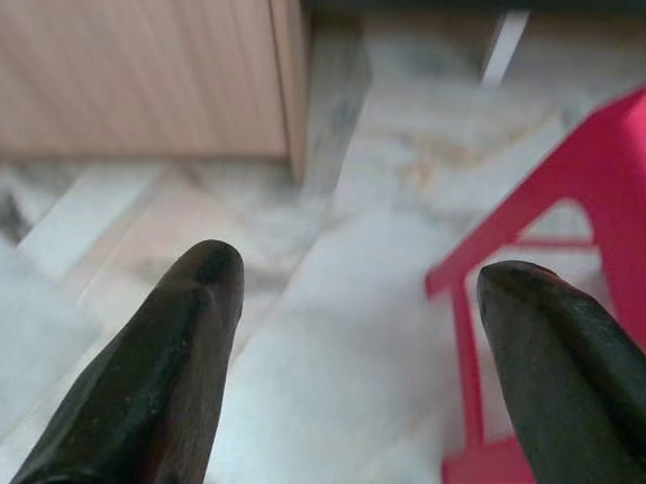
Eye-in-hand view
* **depth diff the surface at <531, 94> - the surface at <144, 332>:** 838 millimeters
* **the surface at <9, 208> distance from the surface at <506, 112>:** 932 millimeters
* **depth of the surface at <273, 338>:** 682 millimeters
* **depth at the surface at <446, 212>:** 781 millimeters
* **the surface at <7, 462> depth value:** 619 millimeters
* **depth of the surface at <9, 208>:** 809 millimeters
* **viewer distance to the surface at <506, 112>:** 882 millimeters
